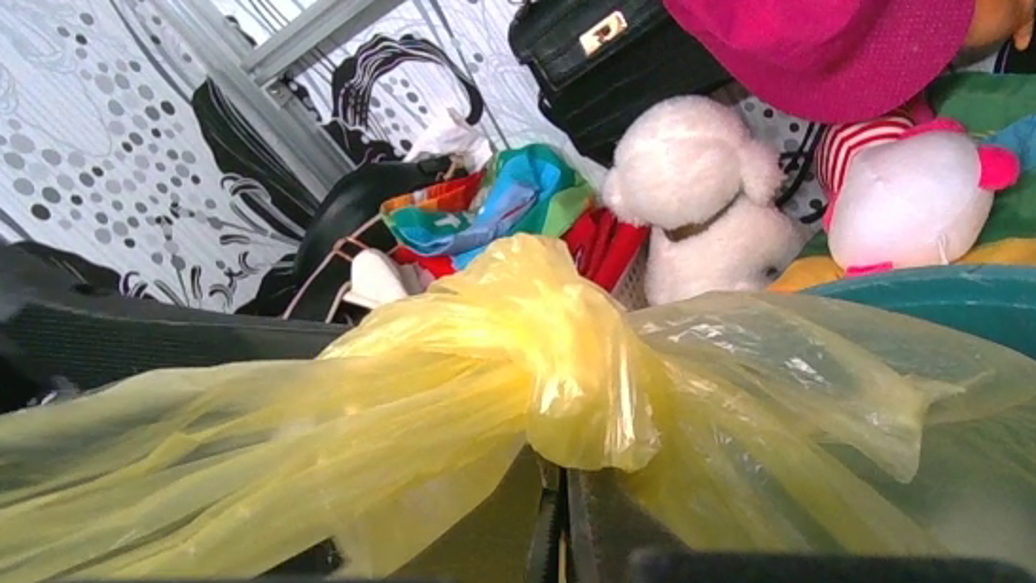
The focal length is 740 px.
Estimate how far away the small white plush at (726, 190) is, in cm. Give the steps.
Physical size ≈ 13.6 cm
Edges: (628, 222), (781, 173)
Size in pixels = sqrt((781 - 628)^2 + (222 - 173)^2) = 161 px
Distance from the camera = focal length * physical size / size in pixels = 740 * 13.6 / 161 = 62.5 cm
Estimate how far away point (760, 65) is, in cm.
53.1
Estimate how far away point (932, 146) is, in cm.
53.0
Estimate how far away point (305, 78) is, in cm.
81.4
